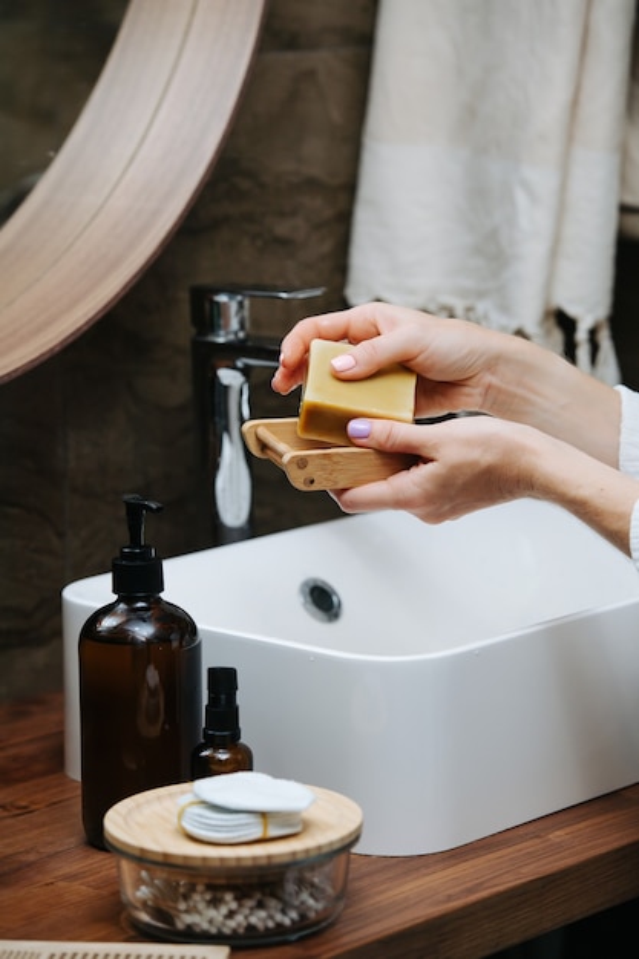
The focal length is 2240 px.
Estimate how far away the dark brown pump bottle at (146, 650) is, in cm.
128.0
